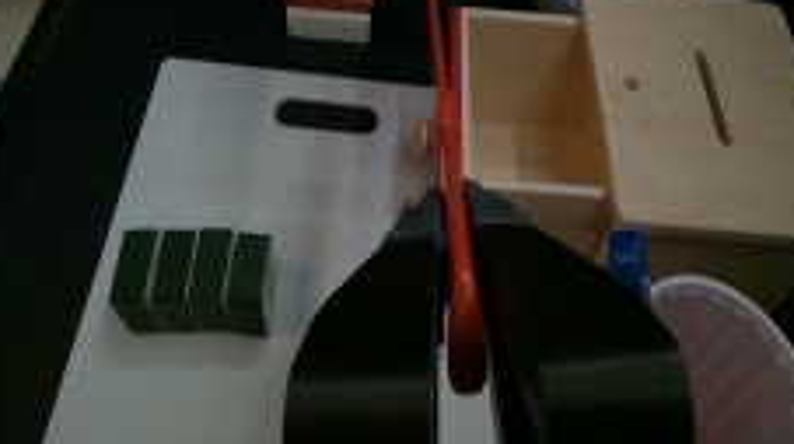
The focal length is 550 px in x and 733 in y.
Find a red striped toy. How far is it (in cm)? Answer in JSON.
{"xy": [337, 1], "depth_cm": 45.0}
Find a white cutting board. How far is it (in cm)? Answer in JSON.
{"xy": [225, 155], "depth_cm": 40.1}
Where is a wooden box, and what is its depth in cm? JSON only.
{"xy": [662, 103], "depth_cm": 31.2}
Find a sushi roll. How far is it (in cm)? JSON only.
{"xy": [190, 277], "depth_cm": 31.6}
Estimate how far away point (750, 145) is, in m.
0.303
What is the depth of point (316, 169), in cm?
40.4
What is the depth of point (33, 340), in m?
0.325
